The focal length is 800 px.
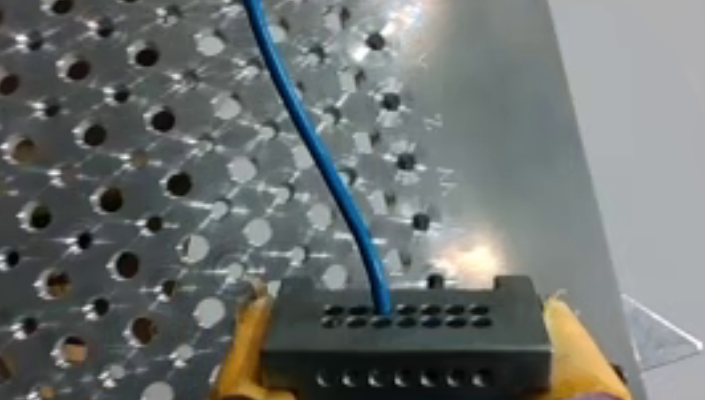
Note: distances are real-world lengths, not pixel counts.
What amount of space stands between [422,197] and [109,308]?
0.332 ft

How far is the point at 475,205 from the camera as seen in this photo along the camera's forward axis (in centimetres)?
26.0

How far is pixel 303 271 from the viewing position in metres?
0.248

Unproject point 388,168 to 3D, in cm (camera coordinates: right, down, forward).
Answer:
(1.2, -1.0, 25.5)

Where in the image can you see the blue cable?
(298, 109)

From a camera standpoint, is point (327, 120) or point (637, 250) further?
point (637, 250)

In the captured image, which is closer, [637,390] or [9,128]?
[9,128]

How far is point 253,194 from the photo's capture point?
0.247 m

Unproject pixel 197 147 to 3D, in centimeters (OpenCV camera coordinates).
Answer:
(-4.7, -1.6, 24.6)

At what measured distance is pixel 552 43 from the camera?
268mm

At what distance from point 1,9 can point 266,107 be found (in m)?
0.080

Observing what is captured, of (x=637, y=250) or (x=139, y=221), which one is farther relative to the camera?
(x=637, y=250)

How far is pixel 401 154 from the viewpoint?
0.844 ft

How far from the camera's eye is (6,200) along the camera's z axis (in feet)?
0.774

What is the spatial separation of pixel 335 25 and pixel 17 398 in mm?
147

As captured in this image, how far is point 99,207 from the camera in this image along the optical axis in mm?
240

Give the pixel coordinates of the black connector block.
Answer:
(406,324)

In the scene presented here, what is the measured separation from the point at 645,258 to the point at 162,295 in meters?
0.168

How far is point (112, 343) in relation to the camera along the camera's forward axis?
237 mm
